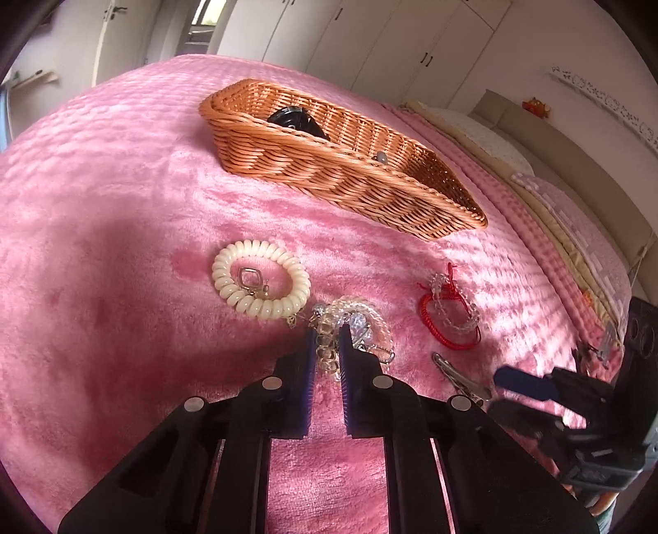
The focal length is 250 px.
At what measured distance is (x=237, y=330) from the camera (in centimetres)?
11.2

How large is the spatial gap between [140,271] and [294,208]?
0.406ft

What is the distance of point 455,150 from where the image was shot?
35.68 inches

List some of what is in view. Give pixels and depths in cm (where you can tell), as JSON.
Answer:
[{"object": "cream spiral bracelet", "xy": [259, 279]}, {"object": "wicker basket", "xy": [329, 177], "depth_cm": 19.1}, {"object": "pink blanket", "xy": [123, 247], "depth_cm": 10.7}]

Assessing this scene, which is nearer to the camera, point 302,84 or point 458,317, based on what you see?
point 458,317

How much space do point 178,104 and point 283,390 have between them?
1.241 feet

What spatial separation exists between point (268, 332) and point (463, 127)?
1411 mm

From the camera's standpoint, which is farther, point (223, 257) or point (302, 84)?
point (302, 84)

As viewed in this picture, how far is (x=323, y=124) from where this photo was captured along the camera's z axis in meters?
0.291

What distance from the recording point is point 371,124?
302mm

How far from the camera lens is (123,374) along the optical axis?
7.3 centimetres

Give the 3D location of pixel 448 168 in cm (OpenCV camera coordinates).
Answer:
(16.2, -14.1, 29.5)

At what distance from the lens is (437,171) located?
1.007 ft

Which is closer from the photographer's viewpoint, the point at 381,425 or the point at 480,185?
the point at 381,425

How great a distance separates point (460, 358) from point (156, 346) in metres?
0.191

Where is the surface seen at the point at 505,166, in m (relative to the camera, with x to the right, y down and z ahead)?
(0.737, -0.439, 0.801)

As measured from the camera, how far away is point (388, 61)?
1.501 metres

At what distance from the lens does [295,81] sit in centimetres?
69.4
